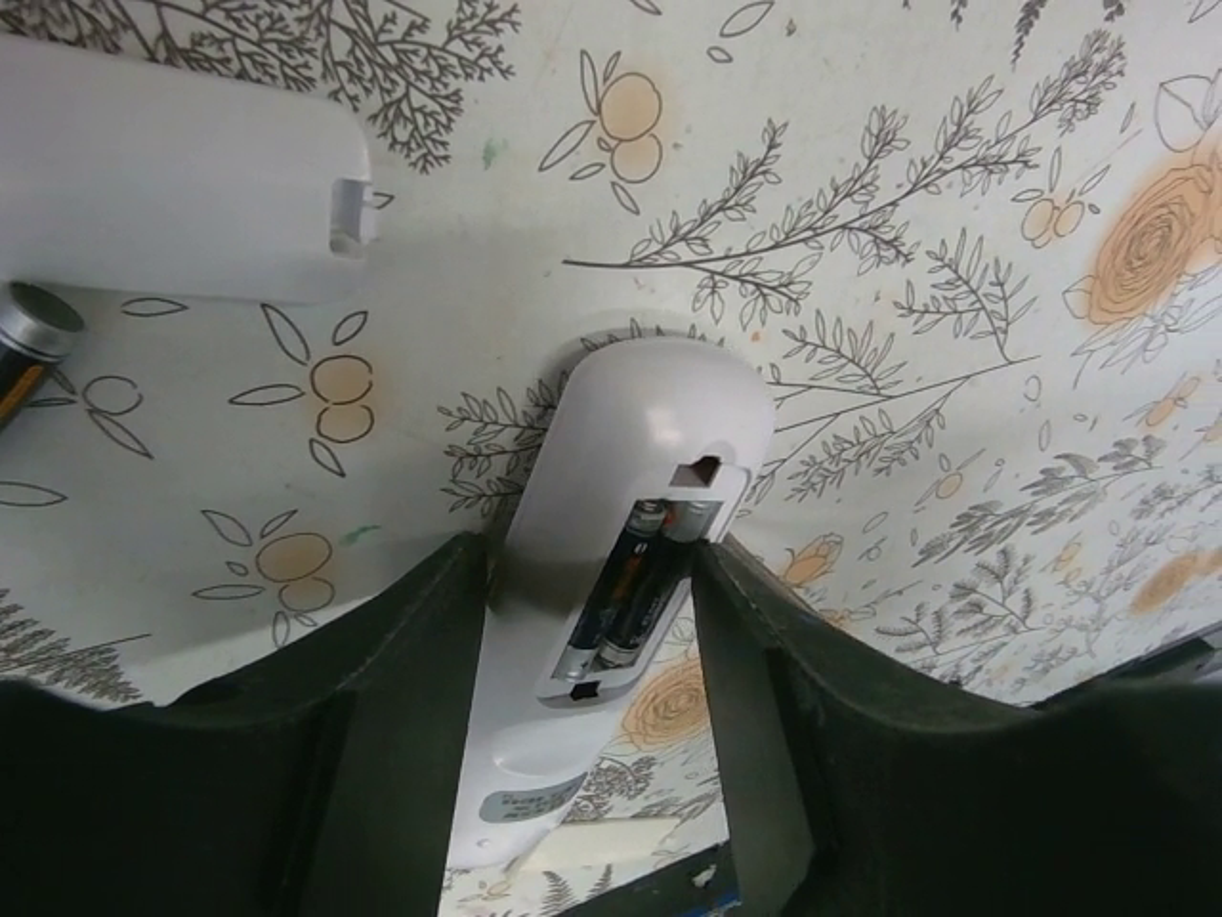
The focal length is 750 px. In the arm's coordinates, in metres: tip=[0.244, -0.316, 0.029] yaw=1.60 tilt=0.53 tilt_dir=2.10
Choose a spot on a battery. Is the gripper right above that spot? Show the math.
Battery: pixel (625, 562)
Where the gripper would land: (589, 556)
Offset right in the image: about 0.003 m
Offset up in the image: about 0.005 m
Image right, in the arm's axes = (cos(yaw), sin(yaw)) = (cos(1.60), sin(1.60)) = (-0.029, 1.000)
Image up, in the arm's axes = (-sin(yaw), cos(yaw)) = (-1.000, -0.029)
Move = offset right * image right + offset up * image up = 0.003 * (-0.029, 1.000) + 0.005 * (-1.000, -0.029) = (-0.005, 0.003) m
Target = tip + move = (0.244, -0.316) + (-0.005, 0.003) = (0.239, -0.313) m
Distance to move = sqrt((-0.005)^2 + 0.003^2) = 0.006 m
Lined up (within 0.02 m)? 0.006 < 0.02, so yes
